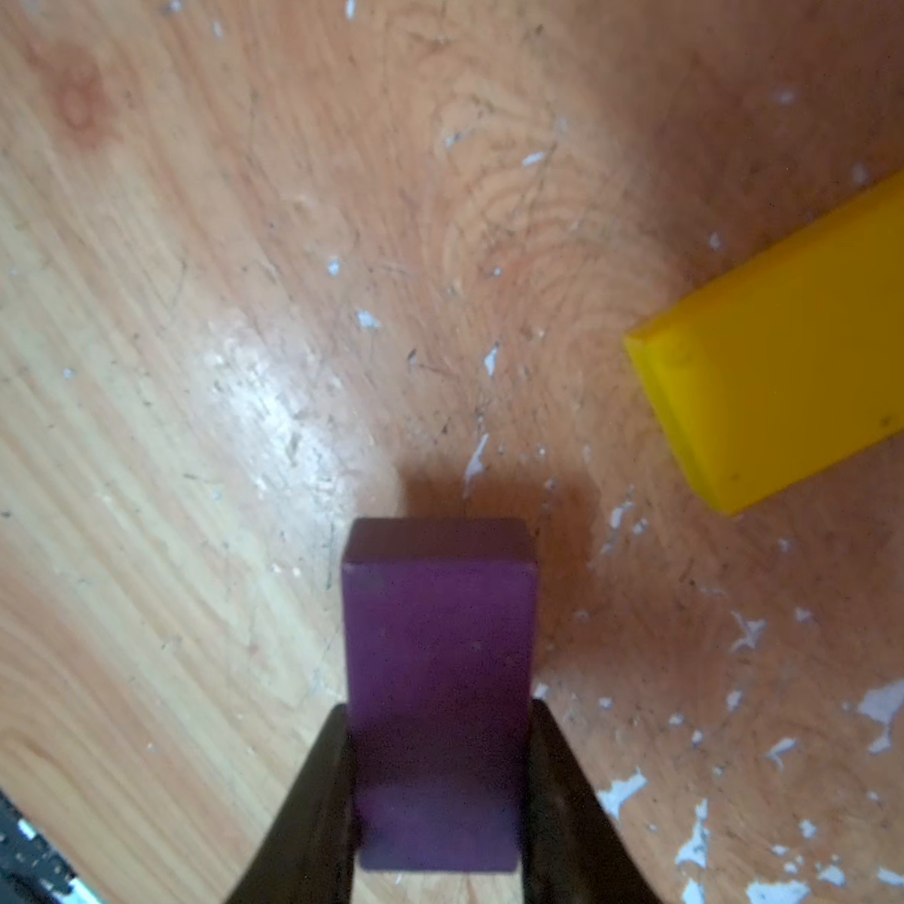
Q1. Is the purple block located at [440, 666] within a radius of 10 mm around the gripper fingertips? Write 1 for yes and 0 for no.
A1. 0

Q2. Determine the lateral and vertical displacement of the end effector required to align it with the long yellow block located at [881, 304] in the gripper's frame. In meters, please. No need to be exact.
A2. It's 0.06 m right and 0.07 m up in the gripper's frame.

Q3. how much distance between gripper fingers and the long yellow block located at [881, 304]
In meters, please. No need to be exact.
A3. 0.10 m away.

